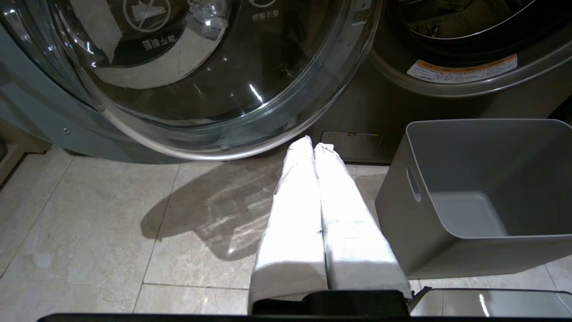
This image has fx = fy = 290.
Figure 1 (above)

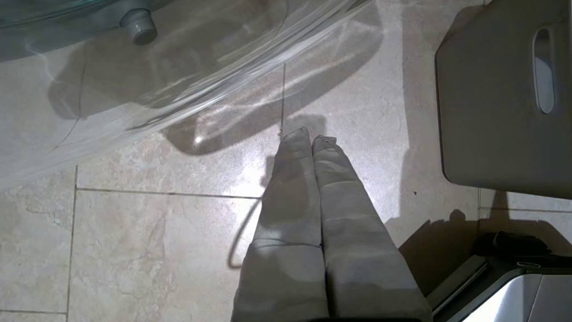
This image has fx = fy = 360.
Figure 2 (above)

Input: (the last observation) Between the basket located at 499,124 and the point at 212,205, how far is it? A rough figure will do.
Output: 0.43m
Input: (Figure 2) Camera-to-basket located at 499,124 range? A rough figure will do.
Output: Looks like 0.43m.
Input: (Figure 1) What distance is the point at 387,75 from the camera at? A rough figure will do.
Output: About 0.66m.
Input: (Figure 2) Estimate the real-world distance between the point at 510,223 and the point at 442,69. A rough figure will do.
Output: ~0.29m
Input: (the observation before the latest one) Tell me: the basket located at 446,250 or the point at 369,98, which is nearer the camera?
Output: The basket located at 446,250 is closer.
